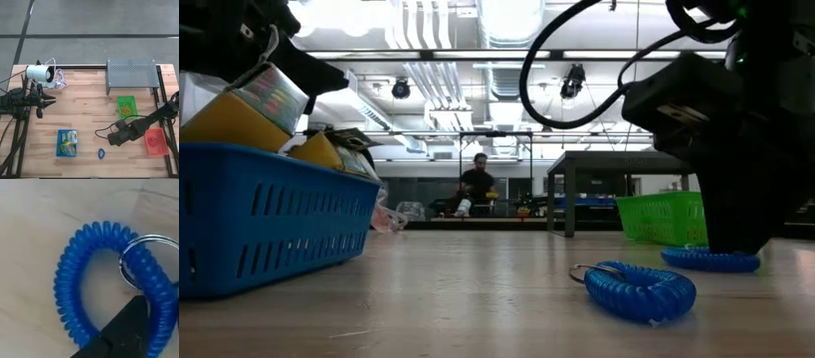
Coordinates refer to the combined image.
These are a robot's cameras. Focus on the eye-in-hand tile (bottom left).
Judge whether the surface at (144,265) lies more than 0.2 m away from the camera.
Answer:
no
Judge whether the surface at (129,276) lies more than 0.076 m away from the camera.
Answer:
yes
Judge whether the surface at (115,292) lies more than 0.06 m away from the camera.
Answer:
yes
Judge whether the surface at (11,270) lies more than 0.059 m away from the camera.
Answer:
yes
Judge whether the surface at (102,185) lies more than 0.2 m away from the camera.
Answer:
no
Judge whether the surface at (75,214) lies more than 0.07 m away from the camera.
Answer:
yes
